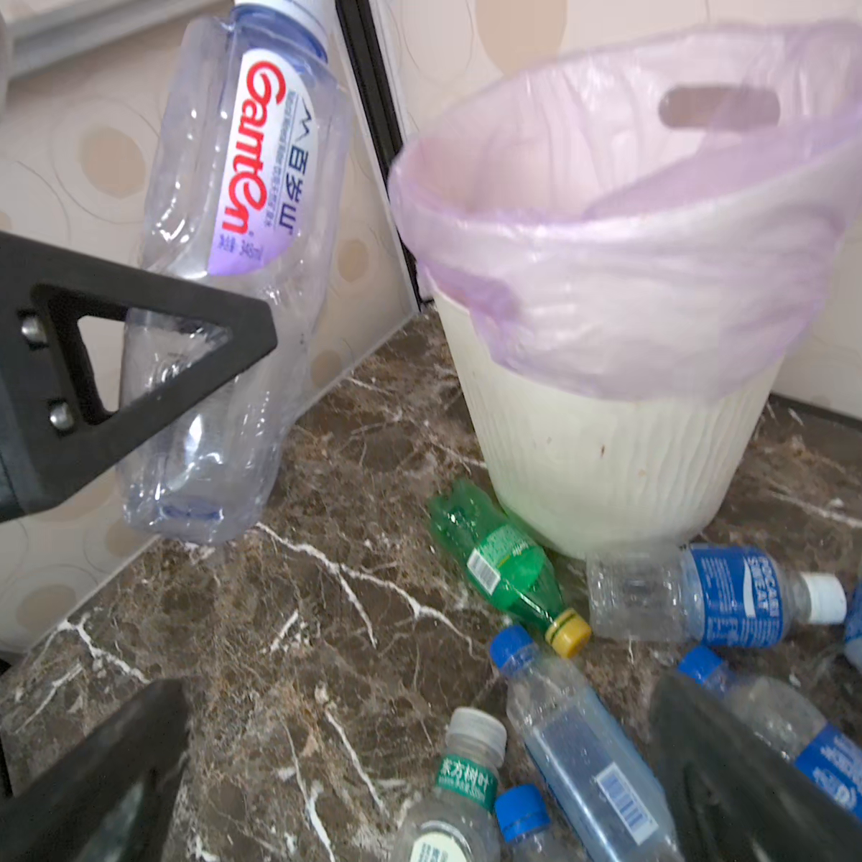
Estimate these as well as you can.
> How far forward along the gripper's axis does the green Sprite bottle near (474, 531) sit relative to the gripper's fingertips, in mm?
About 261 mm.
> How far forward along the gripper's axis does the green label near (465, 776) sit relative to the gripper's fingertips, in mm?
About 118 mm.
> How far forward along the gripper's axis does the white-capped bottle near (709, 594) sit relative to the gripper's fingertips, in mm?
About 178 mm.
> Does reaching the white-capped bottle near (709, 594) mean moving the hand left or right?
Looks like right.
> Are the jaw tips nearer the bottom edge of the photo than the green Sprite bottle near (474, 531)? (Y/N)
Y.
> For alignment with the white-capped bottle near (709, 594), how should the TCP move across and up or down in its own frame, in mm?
Move the gripper 197 mm right and 152 mm down.
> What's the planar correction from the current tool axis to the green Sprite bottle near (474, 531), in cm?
Shift 5.0 cm right and 16.6 cm down.
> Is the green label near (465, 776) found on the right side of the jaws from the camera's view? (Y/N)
Y
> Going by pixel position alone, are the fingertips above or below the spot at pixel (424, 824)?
The fingertips appear above the spot at pixel (424, 824) in the camera image.
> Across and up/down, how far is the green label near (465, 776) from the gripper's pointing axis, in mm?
To line the gripper up with the green label near (465, 776) in its own frame, it should move 31 mm right and 235 mm down.
